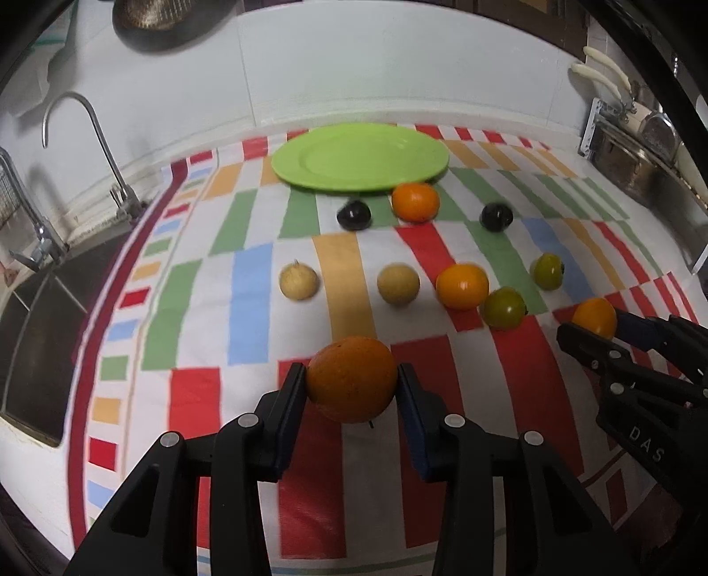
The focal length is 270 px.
<question>What is the depth value of the white tiled wall at pixel (354,75)?</question>
<answer>31.5 cm</answer>
<question>please estimate depth for the empty green plate at pixel (361,160)</question>
<answer>30.9 cm</answer>
<question>Could you estimate how far the spot at (446,302) is from the camera?</question>
<answer>16.3 cm</answer>
<question>Straight-line distance, the white tiled wall at pixel (354,75) to the spot at (293,366)?</question>
<answer>43.0 cm</answer>
<question>Could you estimate how far the spot at (577,290) is from the camera?</question>
<answer>17.4 cm</answer>
<question>Would you say the spot at (293,366) sits under 20 cm away from the camera?</question>
<answer>Yes</answer>
<question>Range to the spot at (195,372)?</question>
<answer>15.4 cm</answer>
<question>How far from the camera would you say the spot at (554,370) is?</question>
<answer>13.7 cm</answer>
